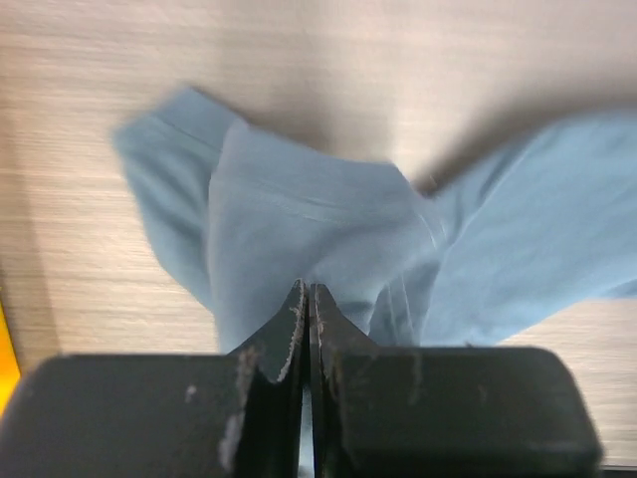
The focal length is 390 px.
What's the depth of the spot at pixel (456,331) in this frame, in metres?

0.273 m

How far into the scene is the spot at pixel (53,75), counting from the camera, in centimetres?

22.4 cm

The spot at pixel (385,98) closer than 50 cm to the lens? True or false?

True

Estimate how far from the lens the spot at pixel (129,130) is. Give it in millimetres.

236 mm

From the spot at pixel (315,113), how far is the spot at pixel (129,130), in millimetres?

113 mm

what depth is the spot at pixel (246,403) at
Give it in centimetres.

3.3 cm

